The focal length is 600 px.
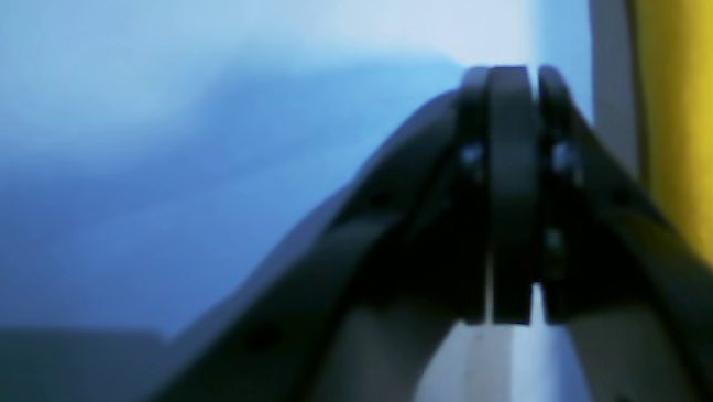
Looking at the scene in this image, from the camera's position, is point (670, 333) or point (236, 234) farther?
point (236, 234)

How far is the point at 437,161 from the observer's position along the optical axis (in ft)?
0.304

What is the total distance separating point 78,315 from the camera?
0.389 feet

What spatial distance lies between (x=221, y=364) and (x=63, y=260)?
0.062 m

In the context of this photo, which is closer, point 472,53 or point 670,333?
point 670,333

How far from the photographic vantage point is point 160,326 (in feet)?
0.389

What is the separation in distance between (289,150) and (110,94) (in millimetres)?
32

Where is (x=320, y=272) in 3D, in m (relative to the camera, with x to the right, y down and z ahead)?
(-0.004, 0.008, 0.076)

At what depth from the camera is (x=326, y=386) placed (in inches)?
2.63

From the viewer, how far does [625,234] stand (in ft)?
0.240

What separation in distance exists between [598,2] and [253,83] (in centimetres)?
7.2

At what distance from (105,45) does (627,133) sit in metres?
0.102

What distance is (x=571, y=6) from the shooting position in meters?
0.118

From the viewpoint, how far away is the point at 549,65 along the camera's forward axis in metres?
0.118

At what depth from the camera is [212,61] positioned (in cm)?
11.7

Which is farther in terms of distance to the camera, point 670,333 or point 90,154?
point 90,154

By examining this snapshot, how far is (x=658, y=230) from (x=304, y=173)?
0.219 ft

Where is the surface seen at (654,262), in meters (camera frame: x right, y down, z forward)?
(0.036, 0.008, 0.068)

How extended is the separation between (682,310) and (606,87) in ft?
0.229

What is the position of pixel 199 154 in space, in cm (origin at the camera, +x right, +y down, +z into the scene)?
(-2.7, -0.9, 11.8)

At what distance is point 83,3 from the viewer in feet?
0.383
